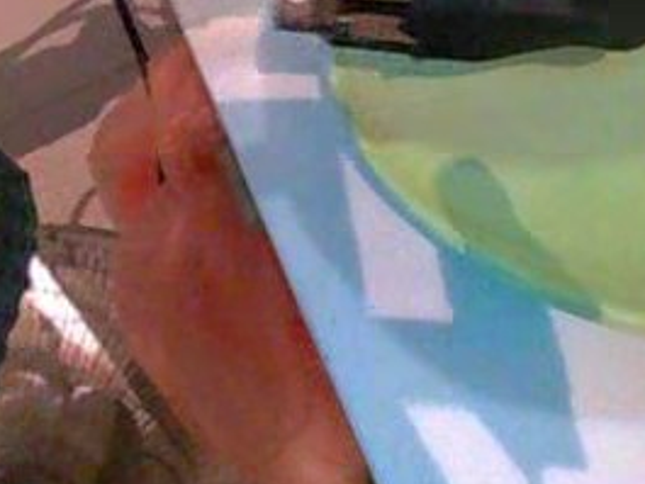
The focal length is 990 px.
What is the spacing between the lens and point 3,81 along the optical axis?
0.793m

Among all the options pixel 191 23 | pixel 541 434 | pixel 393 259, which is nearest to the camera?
pixel 541 434

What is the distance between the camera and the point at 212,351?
1.580 feet

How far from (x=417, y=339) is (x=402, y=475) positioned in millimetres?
32

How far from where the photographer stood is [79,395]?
855 mm

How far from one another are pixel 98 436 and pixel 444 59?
68.2 cm

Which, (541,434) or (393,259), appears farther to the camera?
(393,259)

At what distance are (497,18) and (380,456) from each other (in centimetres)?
10.2

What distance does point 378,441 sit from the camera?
20.8cm

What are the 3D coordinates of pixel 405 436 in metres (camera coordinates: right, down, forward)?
(0.017, 0.039, 0.207)

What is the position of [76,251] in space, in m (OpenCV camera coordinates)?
(-0.210, 0.007, 0.826)

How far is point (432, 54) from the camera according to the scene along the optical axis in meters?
0.235

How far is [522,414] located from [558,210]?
45mm

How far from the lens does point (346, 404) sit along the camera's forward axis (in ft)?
0.712

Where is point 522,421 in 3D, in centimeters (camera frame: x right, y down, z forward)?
(3.9, 3.5, 19.9)

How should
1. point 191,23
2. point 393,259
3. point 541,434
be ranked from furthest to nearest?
1. point 191,23
2. point 393,259
3. point 541,434

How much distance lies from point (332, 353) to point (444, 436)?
35 millimetres

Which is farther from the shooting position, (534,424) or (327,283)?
(327,283)

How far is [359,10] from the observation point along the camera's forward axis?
0.227 meters

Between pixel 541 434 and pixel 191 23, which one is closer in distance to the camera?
pixel 541 434

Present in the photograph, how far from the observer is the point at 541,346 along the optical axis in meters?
0.207

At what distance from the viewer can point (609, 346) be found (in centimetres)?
20.1

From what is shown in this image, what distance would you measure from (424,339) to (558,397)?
0.110 feet
